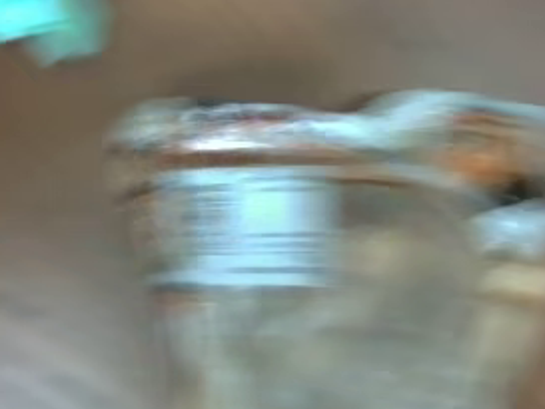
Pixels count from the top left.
- Tell me how far into the scene point (394,206) sits, measured from the camera.
- 9.7 inches
- What's the distance to point (458,254) from the camera position?
- 9.8 inches
- How far back from the lens is point (440,234)?
- 9.7 inches
- Between point (376,38) and point (522,212), what's the distance?
- 3.3 inches
- What's the distance between point (394,206) and point (310,388)?
- 3.1 inches
- What is the depth value of point (310,388)?
- 10.1 inches
